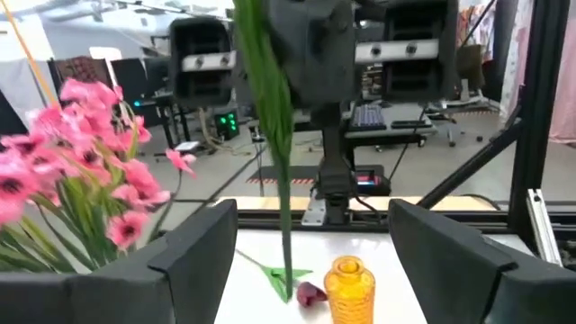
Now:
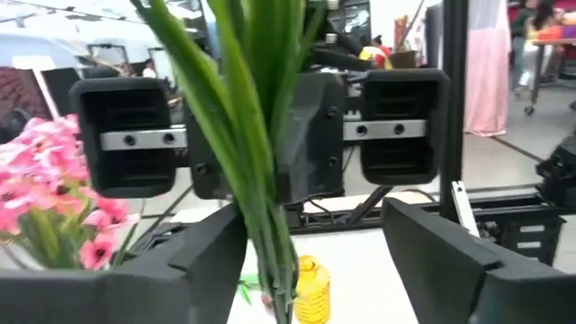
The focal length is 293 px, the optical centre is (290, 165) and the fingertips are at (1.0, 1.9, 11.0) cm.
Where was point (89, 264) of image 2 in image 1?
[116, 241]
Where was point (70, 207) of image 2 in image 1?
[98, 177]
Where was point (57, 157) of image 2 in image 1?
[89, 123]
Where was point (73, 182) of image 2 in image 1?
[104, 149]
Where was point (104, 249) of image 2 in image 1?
[133, 227]
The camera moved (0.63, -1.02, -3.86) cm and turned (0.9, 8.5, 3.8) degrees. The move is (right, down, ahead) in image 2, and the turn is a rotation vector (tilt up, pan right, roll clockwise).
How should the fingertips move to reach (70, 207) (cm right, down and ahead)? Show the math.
Match in image 1: (98, 177)
Lens distortion: small
Corrected for the turn = (98, 177) rotated by (-0.9, -8.5, -3.8) degrees = (30, 199)
Shift in x = 30 - 70 = -40 px
Pixels from centre = 30 - 290 = -260 px
Depth = (focal length * move right - pixels from centre * move ahead) / shift = (293 * 0.63 - (-260) * (-3.86)) / (-40) = (184.59 - 1003.6) / (-40) = -819.01 / (-40) = 20.5 cm
Right of the camera ~ -15.6 cm
Down from the camera ~ 3.0 cm
From the fingertips = (right, down, depth) - fingertips = (-15.6, 3.0, 20.5) - (1.0, 1.9, 11.0) = (-16.6, 1.1, 9.5) cm
Between the fingers? no
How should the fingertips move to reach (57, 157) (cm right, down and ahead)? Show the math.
Match in image 1: (89, 123)
Lens distortion: small
Corrected for the turn = (89, 123) rotated by (-0.9, -8.5, -3.8) degrees = (15, 139)
Shift in x = 15 - 57 = -42 px
Pixels from centre = 15 - 290 = -275 px
Depth = (focal length * move right - pixels from centre * move ahead) / shift = (293 * 0.63 - (-275) * (-3.86)) / (-42) = (184.59 - 1061.5) / (-42) = -876.91 / (-42) = 20.9 cm
Right of the camera ~ -16.9 cm
Down from the camera ~ -0.5 cm
From the fingertips = (right, down, depth) - fingertips = (-16.9, -0.5, 20.9) - (1.0, 1.9, 11.0) = (-17.9, -2.4, 9.9) cm
Between the fingers? no
